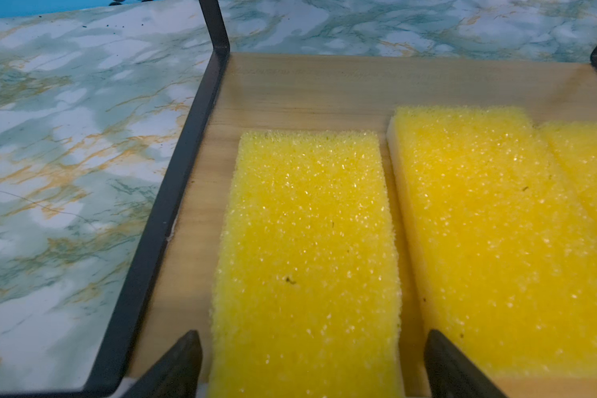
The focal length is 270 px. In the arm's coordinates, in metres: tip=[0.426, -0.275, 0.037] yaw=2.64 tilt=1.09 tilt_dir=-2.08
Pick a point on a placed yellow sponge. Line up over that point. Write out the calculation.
Placed yellow sponge: pixel (306, 372)
Spot straight below the gripper: (309, 345)
Offset right in the picture ≈ -0.001 m
Offset up in the picture ≈ -0.009 m
Picture right, in the arm's axes = (cos(yaw), sin(yaw)) = (cos(2.64), sin(2.64)) = (-0.877, 0.481)
Picture up, in the arm's axes = (-sin(yaw), cos(yaw)) = (-0.481, -0.877)
Move = offset right * picture right + offset up * picture up = -0.001 * (-0.877, 0.481) + (-0.009) * (-0.481, -0.877) = (0.005, 0.007) m
New position = tip + move = (0.426, -0.275) + (0.005, 0.007) = (0.431, -0.268) m
Length of the move = sqrt(0.005^2 + 0.007^2) = 0.009 m
Lined up before moving (within 0.02 m)? 0.009 < 0.02, so yes
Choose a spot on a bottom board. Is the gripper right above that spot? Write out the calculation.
Bottom board: pixel (290, 92)
Spot straight below the gripper: (309, 345)
Offset right in the picture ≈ -0.011 m
Offset up in the picture ≈ 0.145 m
Picture right, in the arm's axes = (cos(yaw), sin(yaw)) = (cos(2.64), sin(2.64)) = (-0.877, 0.481)
Picture up, in the arm's axes = (-sin(yaw), cos(yaw)) = (-0.481, -0.877)
Move = offset right * picture right + offset up * picture up = -0.011 * (-0.877, 0.481) + 0.145 * (-0.481, -0.877) = (-0.060, -0.132) m
New position = tip + move = (0.426, -0.275) + (-0.060, -0.132) = (0.366, -0.407) m
Length of the move = sqrt((-0.060)^2 + (-0.132)^2) = 0.145 m
Lined up (within 0.02 m)? 0.145 >= 0.02, so no
